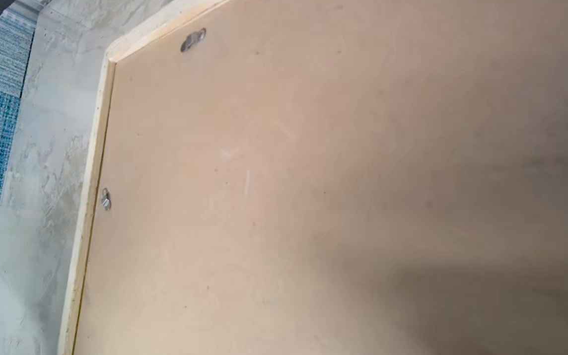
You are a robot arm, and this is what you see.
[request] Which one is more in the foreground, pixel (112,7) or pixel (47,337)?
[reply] pixel (47,337)
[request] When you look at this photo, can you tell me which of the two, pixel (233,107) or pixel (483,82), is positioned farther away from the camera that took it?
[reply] pixel (233,107)
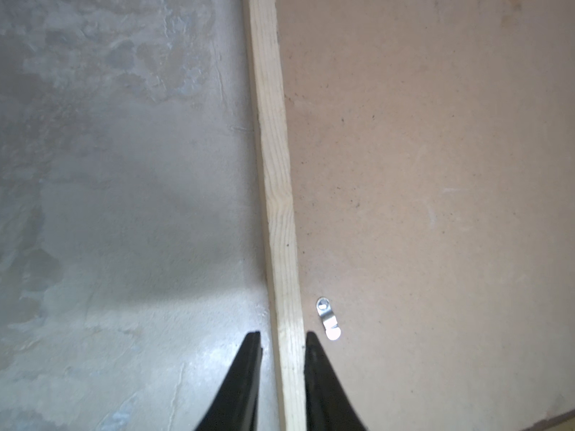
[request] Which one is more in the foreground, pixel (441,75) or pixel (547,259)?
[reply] pixel (441,75)
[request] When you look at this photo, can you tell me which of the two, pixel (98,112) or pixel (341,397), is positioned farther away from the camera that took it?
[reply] pixel (98,112)
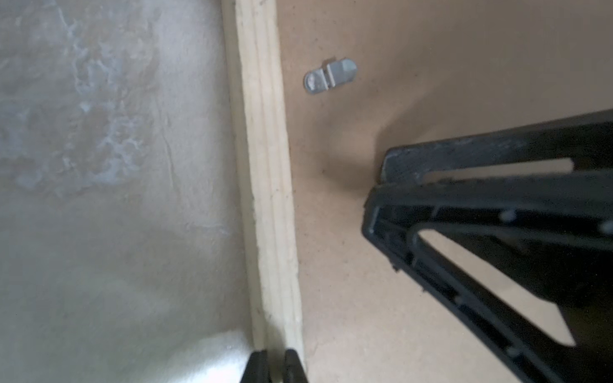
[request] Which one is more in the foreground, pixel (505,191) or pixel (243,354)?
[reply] pixel (505,191)
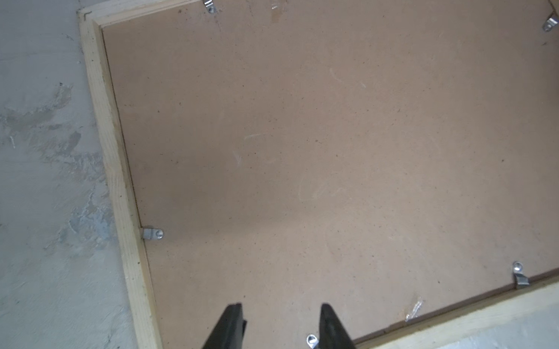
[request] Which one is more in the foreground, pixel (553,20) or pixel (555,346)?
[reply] pixel (555,346)
